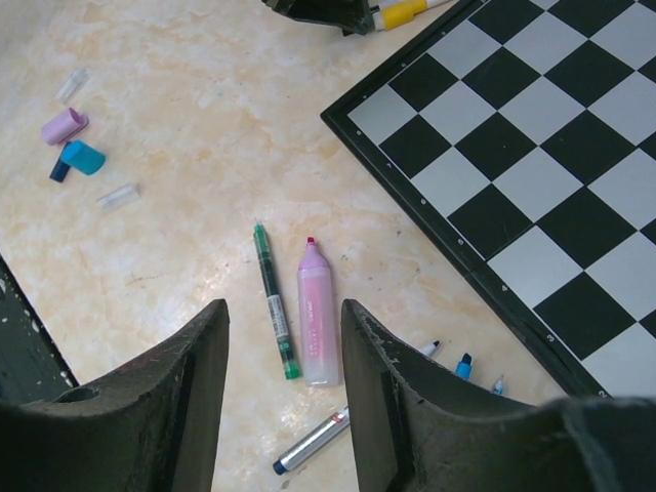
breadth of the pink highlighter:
2.2 centimetres
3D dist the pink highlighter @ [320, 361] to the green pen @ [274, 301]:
5.4 centimetres
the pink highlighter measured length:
10.1 centimetres
